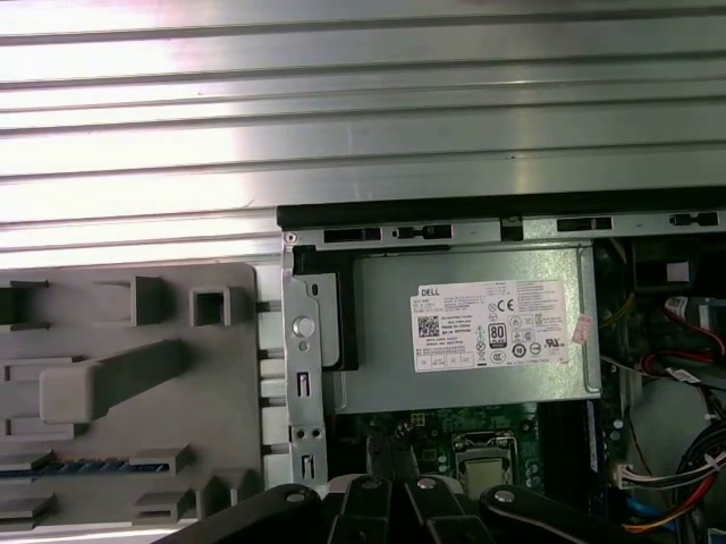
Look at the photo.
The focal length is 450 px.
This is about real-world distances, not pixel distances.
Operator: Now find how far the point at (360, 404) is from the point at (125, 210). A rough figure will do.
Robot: approx. 0.28 metres
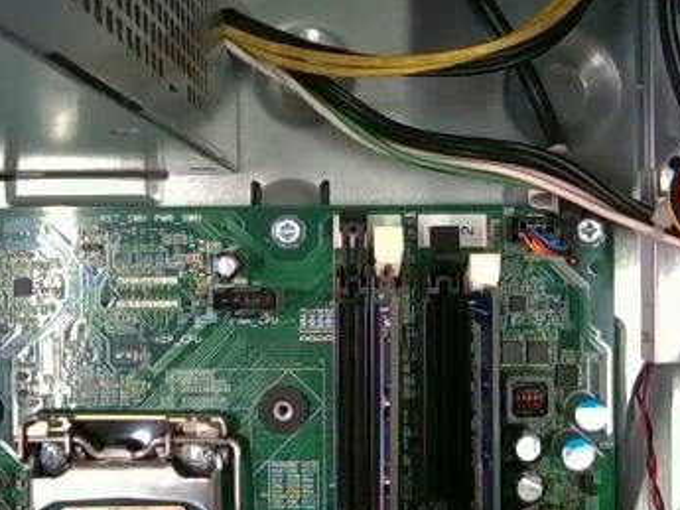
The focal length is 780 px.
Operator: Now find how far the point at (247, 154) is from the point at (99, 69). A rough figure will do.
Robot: approx. 0.11 metres
